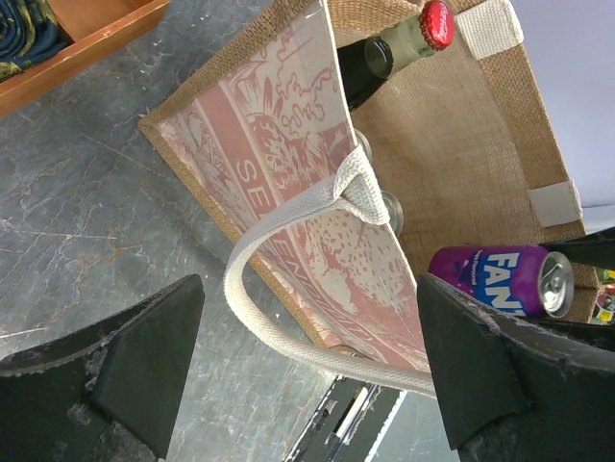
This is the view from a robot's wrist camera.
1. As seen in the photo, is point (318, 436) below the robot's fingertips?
Yep.
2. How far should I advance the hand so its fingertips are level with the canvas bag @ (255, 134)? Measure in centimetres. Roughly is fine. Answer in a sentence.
The approach depth from the fingertips to the canvas bag @ (255, 134) is about 12 cm.
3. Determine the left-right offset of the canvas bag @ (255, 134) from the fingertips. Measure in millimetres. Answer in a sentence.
To be in line with the canvas bag @ (255, 134), the fingertips should slide 35 mm to the left.
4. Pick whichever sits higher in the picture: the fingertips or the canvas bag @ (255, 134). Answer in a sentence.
In the picture, the canvas bag @ (255, 134) appears higher than the fingertips.
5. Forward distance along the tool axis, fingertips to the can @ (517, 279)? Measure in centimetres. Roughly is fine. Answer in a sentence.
To be level with the can @ (517, 279), the gripper must still advance 8 cm.
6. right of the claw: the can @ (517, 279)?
yep
